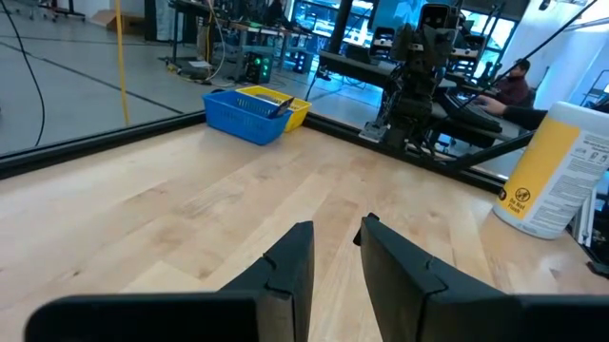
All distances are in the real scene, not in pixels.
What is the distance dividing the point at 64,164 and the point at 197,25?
16.956 ft

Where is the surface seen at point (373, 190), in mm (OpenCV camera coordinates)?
(113, 28, 526)

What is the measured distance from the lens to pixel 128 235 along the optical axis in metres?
0.298

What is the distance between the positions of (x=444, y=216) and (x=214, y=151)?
39.4cm

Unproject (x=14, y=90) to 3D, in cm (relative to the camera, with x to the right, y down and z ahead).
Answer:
(-246.9, -70.7, 258.0)

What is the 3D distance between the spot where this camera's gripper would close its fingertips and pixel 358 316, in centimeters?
20.4

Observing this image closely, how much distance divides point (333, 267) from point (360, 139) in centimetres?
44.5

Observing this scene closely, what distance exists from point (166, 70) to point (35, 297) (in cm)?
484.8

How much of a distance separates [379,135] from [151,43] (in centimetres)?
595.8

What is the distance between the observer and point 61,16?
5389 mm

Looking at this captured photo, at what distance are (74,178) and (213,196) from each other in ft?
0.520

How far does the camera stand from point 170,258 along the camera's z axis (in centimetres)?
28.5

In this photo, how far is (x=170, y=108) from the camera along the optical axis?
310.1 centimetres

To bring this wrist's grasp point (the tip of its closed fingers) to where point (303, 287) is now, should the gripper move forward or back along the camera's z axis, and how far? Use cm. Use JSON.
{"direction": "back", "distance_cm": 3.8}

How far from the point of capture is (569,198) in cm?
47.9

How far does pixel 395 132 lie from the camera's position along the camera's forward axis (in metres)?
0.708

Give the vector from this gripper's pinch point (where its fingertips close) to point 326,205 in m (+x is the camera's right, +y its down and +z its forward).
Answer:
(0.018, 0.026, 0.332)

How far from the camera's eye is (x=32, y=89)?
2690 millimetres

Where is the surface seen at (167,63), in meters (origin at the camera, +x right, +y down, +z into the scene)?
(-2.085, -1.668, 4.591)

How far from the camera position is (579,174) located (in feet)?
1.519

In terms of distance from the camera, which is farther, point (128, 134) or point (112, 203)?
point (128, 134)

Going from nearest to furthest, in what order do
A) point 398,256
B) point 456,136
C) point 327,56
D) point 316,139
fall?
point 398,256, point 316,139, point 456,136, point 327,56

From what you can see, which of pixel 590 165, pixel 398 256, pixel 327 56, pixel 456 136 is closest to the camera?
pixel 398 256

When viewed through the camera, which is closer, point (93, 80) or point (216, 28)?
point (93, 80)

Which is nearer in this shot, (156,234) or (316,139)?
(156,234)

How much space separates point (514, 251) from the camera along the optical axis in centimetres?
45.5

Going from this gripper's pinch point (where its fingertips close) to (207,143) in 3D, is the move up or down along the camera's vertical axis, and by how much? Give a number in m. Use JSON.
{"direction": "up", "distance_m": 0.072}
